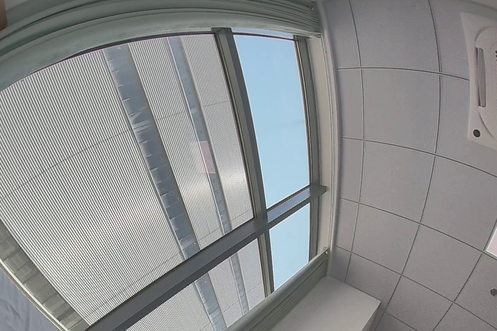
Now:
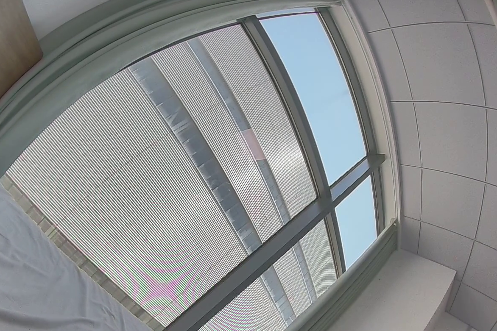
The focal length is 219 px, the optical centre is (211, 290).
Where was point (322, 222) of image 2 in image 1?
[255, 241]
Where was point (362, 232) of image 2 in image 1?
[294, 256]
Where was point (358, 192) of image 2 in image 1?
[294, 218]
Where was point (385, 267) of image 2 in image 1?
[312, 291]
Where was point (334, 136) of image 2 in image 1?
[280, 161]
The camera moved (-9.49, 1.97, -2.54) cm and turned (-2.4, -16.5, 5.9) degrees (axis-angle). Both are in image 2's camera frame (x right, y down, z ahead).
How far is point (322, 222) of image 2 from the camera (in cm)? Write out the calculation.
Match in image 1: (255, 241)
Lens distortion: too large to triangulate
Depth ≈ 165.5 cm
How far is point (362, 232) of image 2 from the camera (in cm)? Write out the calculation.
Match in image 1: (294, 256)
Lens distortion: too large to triangulate
Depth ≈ 199.3 cm
